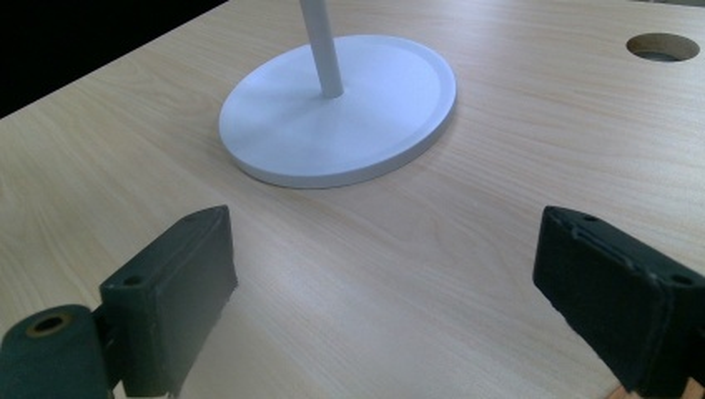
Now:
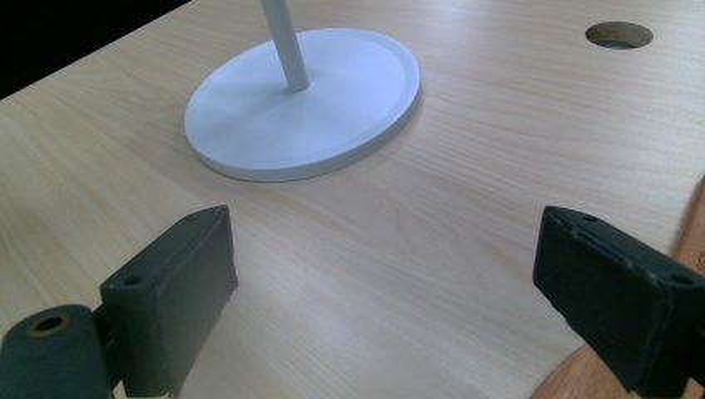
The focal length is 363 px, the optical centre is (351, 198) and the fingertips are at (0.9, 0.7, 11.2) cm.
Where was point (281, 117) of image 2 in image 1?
[316, 124]
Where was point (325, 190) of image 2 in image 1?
[362, 199]
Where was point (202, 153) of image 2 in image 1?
[237, 158]
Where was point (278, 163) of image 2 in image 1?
[314, 170]
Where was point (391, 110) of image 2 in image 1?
[427, 120]
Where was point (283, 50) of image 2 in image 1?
[319, 55]
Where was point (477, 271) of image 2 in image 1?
[520, 287]
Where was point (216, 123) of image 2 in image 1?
[250, 128]
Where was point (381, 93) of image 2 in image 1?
[417, 103]
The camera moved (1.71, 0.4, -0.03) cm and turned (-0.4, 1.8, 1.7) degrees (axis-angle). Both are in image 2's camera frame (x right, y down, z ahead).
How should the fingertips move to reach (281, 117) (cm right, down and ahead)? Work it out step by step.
Same point in image 1: (316, 124)
Lens distortion: small
With the camera's turn undone = (316, 124) rotated by (0.4, -1.8, -1.7) degrees = (302, 122)
Shift in x = 302 − 281 = 21 px
Pixels from centre = 302 − 351 = -49 px
Depth = (focal length × move right − pixels from centre × move ahead) / shift = (363 × 1.71 − (-49) × (-0.03)) / 21 = (620.73 − 1.47) / 21 = 619.26 / 21 = 29.5 cm
Right of the camera = (x − centre x) × depth / focal length = (281 − 351) × 29.5 / 363 = -5.7 cm
Down from the camera = (y − centre y) × depth / focal length = (117 − 198) × 29.5 / 363 = -6.6 cm
From the fingertips = (right, down, depth) − fingertips = (-5.7, -6.6, 29.5) − (0.9, 0.7, 11.2) = (-6.6, -7.3, 18.3) cm
Would closing now pinch that exact spot? no
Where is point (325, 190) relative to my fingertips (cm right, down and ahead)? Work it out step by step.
Same point in image 1: (362, 199)
Lens distortion: small
With the camera's turn undone = (362, 199) rotated by (0.4, -1.8, -1.7) degrees = (351, 196)
Shift in x = 351 − 325 = 26 px
Pixels from centre = 351 − 351 = 0 px
Depth = (focal length × move right − pixels from centre × move ahead) / shift = (363 × 1.71 − 0 × (-0.03)) / 26 = (620.73 − 0) / 26 = 620.73 / 26 = 23.9 cm
Right of the camera = (x − centre x) × depth / focal length = (325 − 351) × 23.9 / 363 = -1.7 cm
Down from the camera = (y − centre y) × depth / focal length = (190 − 198) × 23.9 / 363 = -0.5 cm
From the fingertips = (right, down, depth) − fingertips = (-1.7, -0.5, 23.9) − (0.9, 0.7, 11.2) = (-2.6, -1.2, 12.7) cm
Would closing now pinch that exact spot? no
